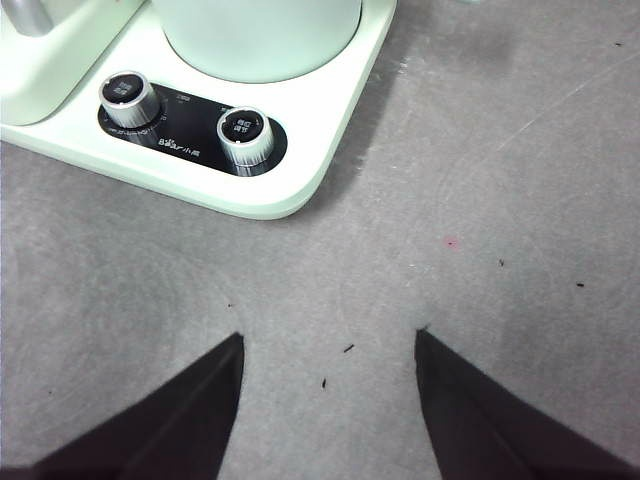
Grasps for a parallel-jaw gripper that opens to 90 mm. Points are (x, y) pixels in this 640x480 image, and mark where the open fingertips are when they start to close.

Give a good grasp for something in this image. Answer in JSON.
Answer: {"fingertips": [[206, 151], [288, 132]]}

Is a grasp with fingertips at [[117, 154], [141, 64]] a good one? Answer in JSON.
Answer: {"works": true}

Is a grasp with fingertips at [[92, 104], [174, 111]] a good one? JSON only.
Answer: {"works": true}

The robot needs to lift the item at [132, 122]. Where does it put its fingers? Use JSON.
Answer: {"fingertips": [[94, 124], [174, 89]]}

